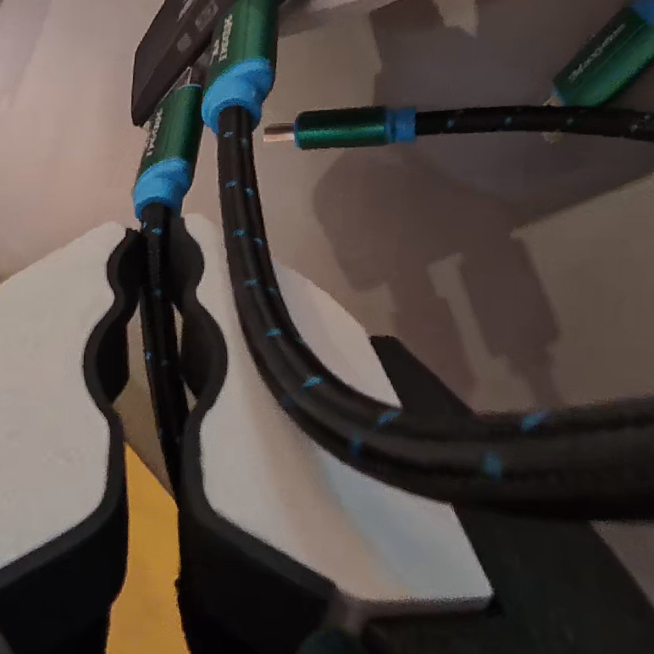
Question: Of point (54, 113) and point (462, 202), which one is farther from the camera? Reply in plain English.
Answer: It's point (54, 113).

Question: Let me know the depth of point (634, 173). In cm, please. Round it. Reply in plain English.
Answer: Looks like 20 cm.

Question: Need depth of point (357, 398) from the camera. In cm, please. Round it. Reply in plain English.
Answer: The depth is 8 cm.

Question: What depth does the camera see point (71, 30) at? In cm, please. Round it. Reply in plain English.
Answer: Estimated at 34 cm.

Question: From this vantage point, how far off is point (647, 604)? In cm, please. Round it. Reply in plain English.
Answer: Point (647, 604) sits about 7 cm away.

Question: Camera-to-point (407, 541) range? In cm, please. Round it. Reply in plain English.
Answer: About 7 cm.

